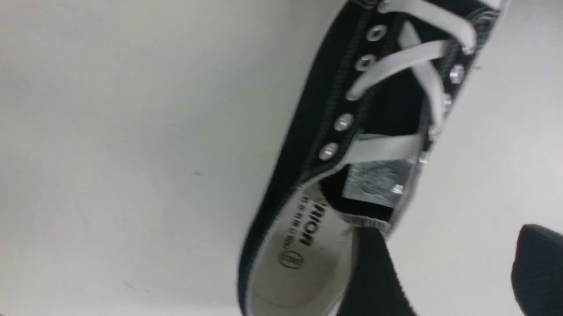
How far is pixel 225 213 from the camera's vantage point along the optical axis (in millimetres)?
274

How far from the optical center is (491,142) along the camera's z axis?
0.266 metres

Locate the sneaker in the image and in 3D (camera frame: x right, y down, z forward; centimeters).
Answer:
(351, 131), at (3.3, -1.4, 18.9)

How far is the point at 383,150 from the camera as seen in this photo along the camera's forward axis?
0.613ft

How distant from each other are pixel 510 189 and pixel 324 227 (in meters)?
0.130

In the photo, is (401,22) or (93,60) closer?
(401,22)

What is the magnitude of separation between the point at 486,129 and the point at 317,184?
12.8 cm

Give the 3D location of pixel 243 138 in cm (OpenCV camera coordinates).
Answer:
(-2.6, -1.5, 26.7)

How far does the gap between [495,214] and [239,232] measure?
0.574 feet

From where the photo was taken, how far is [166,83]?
0.263m

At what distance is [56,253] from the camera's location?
27.8 centimetres

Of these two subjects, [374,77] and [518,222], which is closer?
[374,77]

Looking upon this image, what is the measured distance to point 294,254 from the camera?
0.841 feet

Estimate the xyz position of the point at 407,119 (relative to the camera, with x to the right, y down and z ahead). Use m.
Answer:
(0.059, -0.020, 0.188)

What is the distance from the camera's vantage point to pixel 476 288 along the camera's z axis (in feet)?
0.919

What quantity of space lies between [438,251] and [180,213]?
180 mm

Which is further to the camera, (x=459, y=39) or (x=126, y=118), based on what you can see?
(x=126, y=118)

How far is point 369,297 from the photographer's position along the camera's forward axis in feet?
0.250
